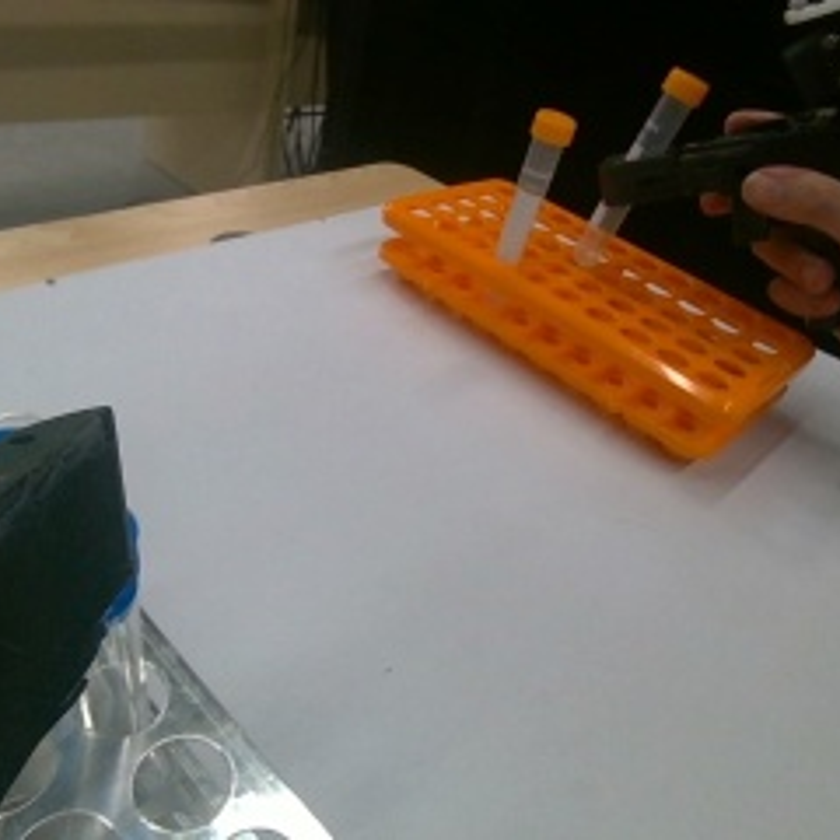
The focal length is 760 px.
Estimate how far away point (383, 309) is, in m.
0.455
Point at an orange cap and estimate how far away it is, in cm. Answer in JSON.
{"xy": [551, 120], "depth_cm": 37.9}
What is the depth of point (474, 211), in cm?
48.7
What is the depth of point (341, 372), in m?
0.393
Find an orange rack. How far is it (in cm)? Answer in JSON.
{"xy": [649, 341], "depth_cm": 39.1}
